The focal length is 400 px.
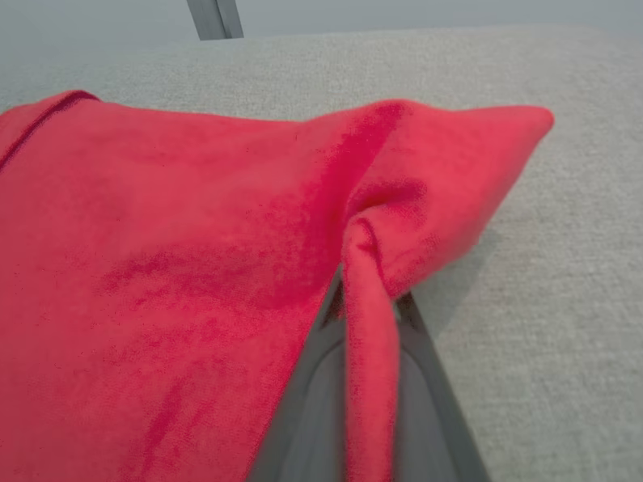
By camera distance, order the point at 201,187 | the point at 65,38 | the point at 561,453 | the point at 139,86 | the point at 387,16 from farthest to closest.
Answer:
the point at 65,38
the point at 387,16
the point at 139,86
the point at 201,187
the point at 561,453

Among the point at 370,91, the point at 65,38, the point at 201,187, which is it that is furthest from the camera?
the point at 65,38

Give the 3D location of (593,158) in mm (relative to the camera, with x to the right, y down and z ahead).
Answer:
(125, -39, 168)

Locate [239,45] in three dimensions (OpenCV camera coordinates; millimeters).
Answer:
(-58, -138, 289)

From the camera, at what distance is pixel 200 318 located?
0.12 m

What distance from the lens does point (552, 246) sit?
13.8 centimetres

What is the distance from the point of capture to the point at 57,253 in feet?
0.48

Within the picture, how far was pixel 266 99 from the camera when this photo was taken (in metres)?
0.22

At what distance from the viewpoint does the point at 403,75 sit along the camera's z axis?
0.23 metres

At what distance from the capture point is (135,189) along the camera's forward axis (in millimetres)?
157

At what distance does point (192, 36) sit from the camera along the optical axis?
0.58m

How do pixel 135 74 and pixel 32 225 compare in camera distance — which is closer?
pixel 32 225

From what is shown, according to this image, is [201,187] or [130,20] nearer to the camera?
[201,187]

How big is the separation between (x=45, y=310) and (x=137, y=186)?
0.05 meters

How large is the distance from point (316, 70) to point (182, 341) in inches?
7.49

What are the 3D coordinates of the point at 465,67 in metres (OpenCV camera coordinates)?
(0.089, -0.108, 0.236)

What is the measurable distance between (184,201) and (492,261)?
0.370 feet

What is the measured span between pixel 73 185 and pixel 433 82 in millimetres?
185

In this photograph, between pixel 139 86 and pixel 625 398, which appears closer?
pixel 625 398

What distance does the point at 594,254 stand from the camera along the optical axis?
13.3cm

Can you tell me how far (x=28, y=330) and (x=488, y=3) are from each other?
23.52 inches

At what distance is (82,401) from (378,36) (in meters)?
0.28

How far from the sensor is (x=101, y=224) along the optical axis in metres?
0.15
